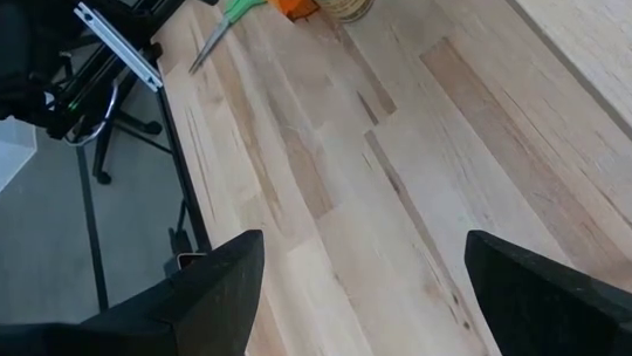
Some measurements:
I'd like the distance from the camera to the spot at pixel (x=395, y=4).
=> about 39.4 centimetres
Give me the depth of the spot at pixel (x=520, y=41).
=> about 31.7 centimetres
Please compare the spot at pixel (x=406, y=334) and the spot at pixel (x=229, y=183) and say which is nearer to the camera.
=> the spot at pixel (x=406, y=334)
